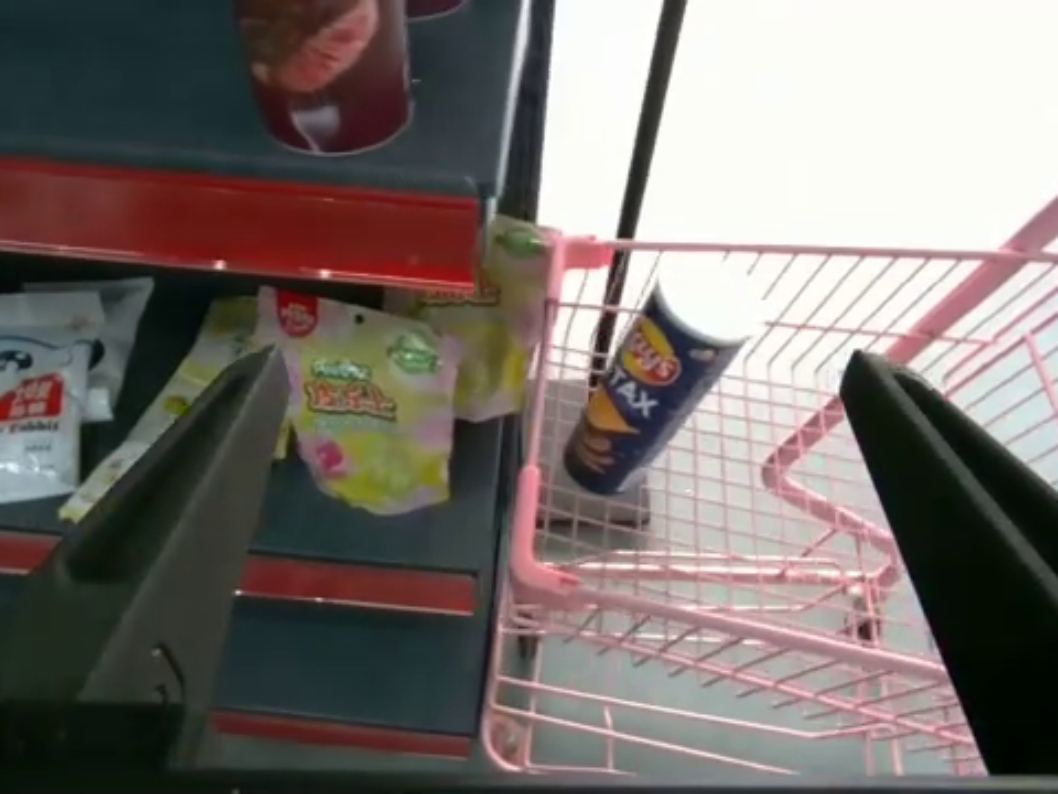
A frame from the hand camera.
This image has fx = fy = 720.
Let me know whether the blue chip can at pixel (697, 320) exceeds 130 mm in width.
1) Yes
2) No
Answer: 2) No
